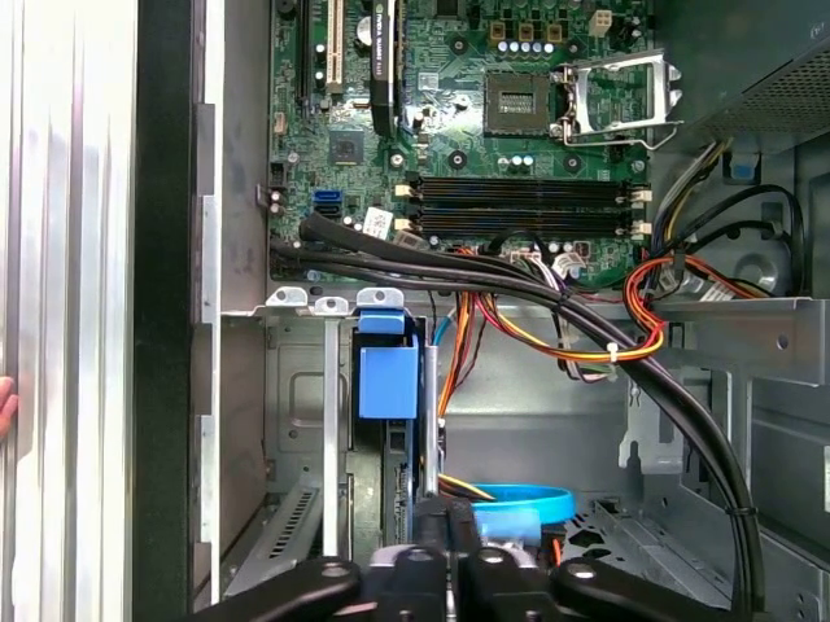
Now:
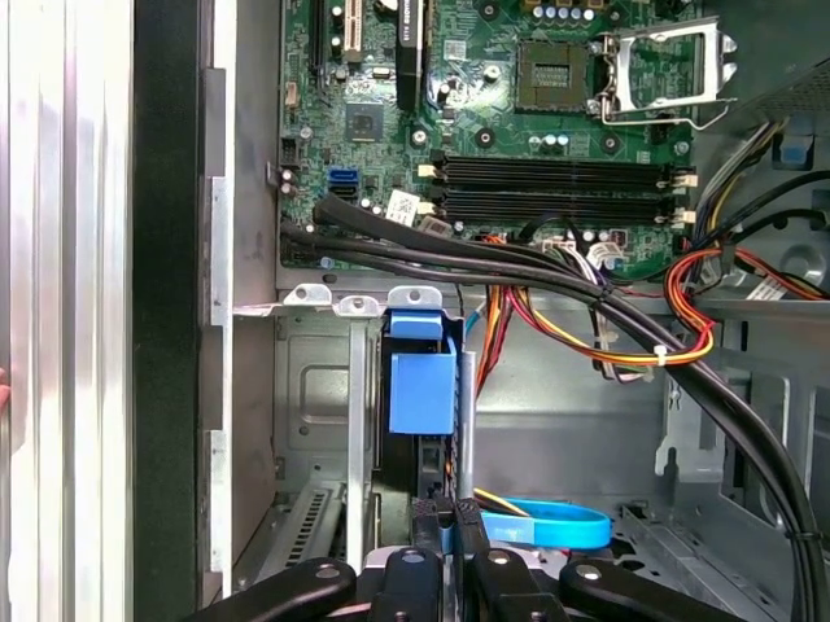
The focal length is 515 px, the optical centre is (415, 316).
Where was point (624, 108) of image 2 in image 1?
[583, 131]
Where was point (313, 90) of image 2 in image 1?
[299, 119]
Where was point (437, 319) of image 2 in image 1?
[400, 316]
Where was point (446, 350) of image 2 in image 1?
[410, 344]
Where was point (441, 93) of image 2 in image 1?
[416, 121]
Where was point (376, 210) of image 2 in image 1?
[358, 227]
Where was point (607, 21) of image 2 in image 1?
[566, 53]
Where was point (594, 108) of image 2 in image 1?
[556, 131]
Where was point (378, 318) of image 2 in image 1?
[349, 316]
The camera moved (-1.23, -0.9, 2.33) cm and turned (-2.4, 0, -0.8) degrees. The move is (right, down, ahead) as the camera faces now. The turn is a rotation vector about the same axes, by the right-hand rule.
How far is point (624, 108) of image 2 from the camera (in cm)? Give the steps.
In image 1: (583, 131)
Lens distortion: small
With the camera's turn undone = (583, 131) rotated by (2.4, 0, 0.8) degrees = (588, 109)
Parallax in x = 588 - 624 = -36 px
Pixels from centre = 588 - 415 = 173 px
Depth = (focal length · move right - pixels from centre · move ahead) / parallax = (515 · (-1.23) - 173 · 2.33) / (-36) = (-633.45 - 403.09) / (-36) = -1036.54 / (-36) = 28.8 cm
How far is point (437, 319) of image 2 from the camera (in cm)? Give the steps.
In image 1: (400, 316)
Lens distortion: small
With the camera's turn undone = (400, 316) rotated by (2.4, 0, 0.8) degrees = (400, 294)
Parallax in x = 400 - 437 = -37 px
Pixels from centre = 400 - 415 = -15 px
Depth = (focal length · move right - pixels from centre · move ahead) / parallax = (515 · (-1.23) - (-15) · 2.33) / (-37) = (-633.45 - (-34.95)) / (-37) = -598.5 / (-37) = 16.2 cm
